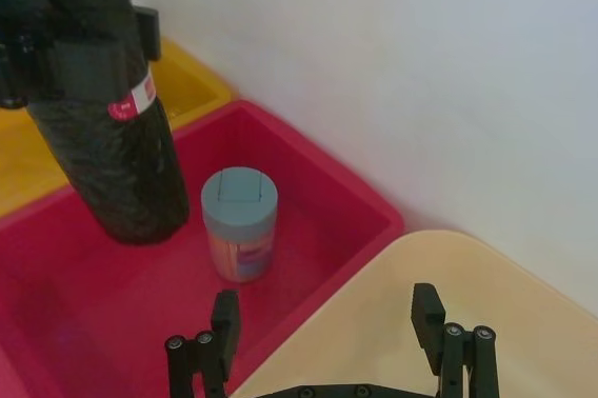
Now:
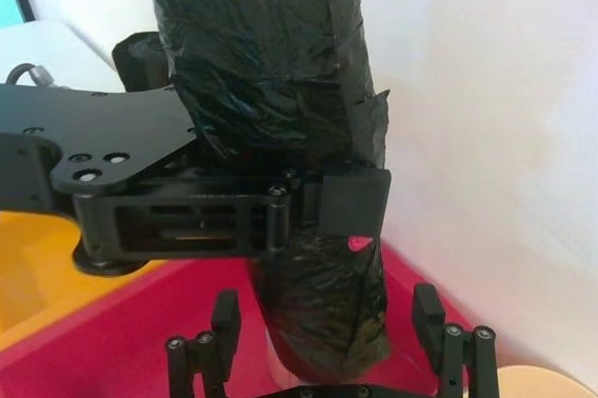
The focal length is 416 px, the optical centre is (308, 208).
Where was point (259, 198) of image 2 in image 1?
moved
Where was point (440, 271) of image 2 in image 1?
[365, 158]
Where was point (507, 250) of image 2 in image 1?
[417, 124]
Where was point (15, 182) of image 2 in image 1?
out of view
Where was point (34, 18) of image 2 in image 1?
out of view
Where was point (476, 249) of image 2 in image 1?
[392, 130]
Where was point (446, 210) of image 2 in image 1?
[364, 96]
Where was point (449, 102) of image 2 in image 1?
out of view
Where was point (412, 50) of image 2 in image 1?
out of view
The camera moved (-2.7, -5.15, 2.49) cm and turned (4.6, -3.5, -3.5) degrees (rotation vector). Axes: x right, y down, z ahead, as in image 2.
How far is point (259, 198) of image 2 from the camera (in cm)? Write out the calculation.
Same point in image 1: it moved, so can't triangulate
Estimated depth ≈ 10.1 cm
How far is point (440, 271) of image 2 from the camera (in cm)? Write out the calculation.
Same point in image 1: (365, 158)
Lens distortion: small
Corrected for the turn = (365, 158) rotated by (-4.6, 3.5, 3.5) degrees = (393, 196)
Parallax in y = 196 − 271 = -75 px
Pixels from centre = 196 − 208 = -12 px
Depth = (focal length × move down − pixels from centre × move ahead) ÷ parallax = (416 × (-5.15) − (-12) × 2.49) ÷ (-75) = (-2142.4 − (-29.88)) ÷ (-75) = -2112.52 ÷ (-75) = 28.2 cm
